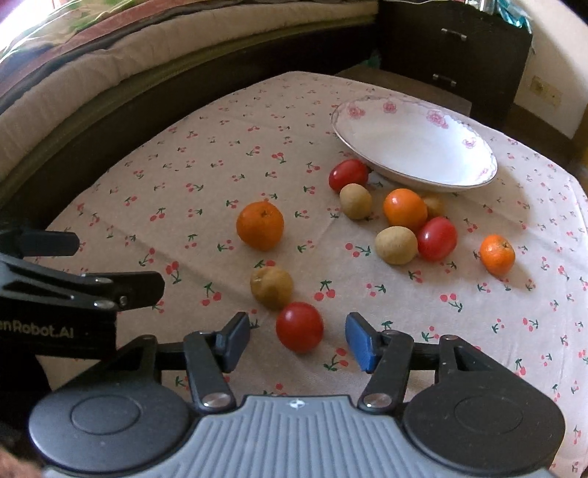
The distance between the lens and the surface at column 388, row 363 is 0.074 meters.
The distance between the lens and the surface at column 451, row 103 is 0.411 meters.
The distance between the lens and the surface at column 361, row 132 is 0.282 meters.
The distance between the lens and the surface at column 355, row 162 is 0.223 meters.
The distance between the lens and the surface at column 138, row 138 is 0.297 meters.
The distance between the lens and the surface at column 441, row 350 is 0.077 meters.
